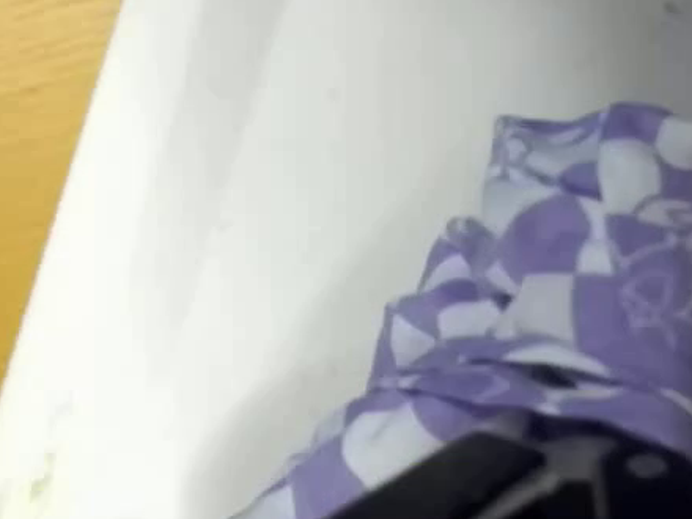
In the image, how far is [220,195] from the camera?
0.834 ft

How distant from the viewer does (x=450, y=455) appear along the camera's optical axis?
0.405 ft

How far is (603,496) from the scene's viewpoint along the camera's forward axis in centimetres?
11.5

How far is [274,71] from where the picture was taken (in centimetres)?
25.5

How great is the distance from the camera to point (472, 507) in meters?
0.113

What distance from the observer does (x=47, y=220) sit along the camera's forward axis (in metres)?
0.486

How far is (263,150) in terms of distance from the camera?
254 mm

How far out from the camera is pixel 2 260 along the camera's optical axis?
0.490 meters

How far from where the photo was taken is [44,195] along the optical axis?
1.599 feet

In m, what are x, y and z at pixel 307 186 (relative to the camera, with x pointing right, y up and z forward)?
(-0.008, 0.016, 0.251)
